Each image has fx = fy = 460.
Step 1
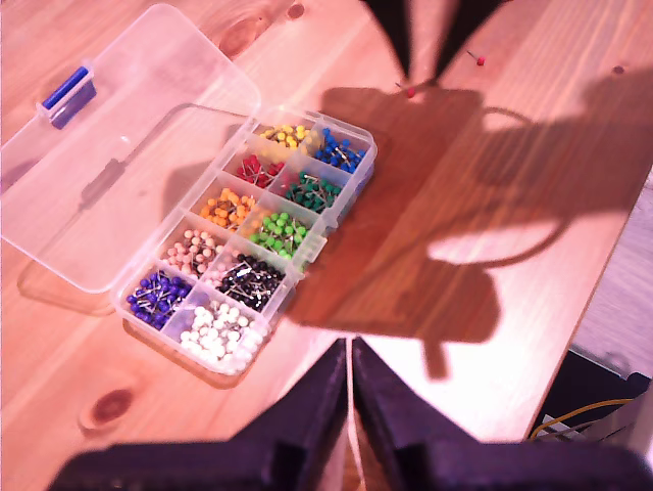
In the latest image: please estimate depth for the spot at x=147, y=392 7.4 inches, roughly.
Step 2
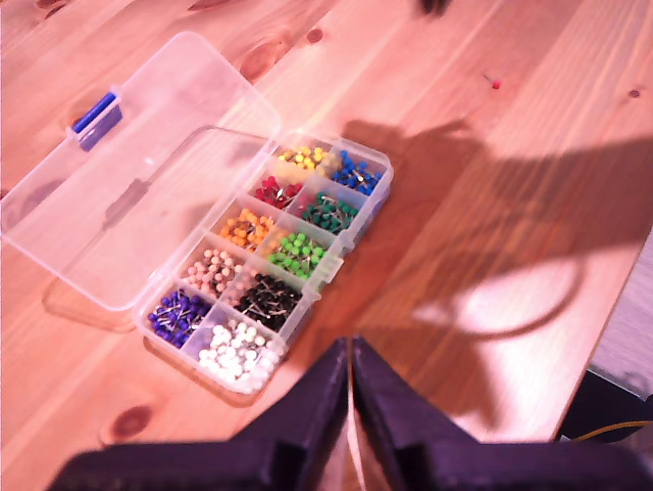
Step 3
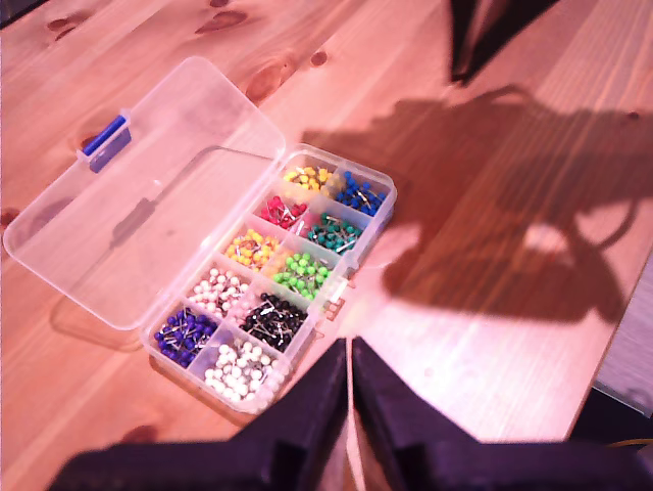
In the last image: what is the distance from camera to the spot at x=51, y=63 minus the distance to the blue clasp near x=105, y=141 Around 5.0 inches deeper.
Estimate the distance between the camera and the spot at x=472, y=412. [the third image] The camera is 7.2 inches from the spot at x=472, y=412.
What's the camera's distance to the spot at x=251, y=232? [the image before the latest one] 8.8 inches, roughly.
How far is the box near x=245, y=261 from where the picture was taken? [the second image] The depth is 8.4 inches.
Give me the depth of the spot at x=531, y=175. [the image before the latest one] The depth is 9.0 inches.
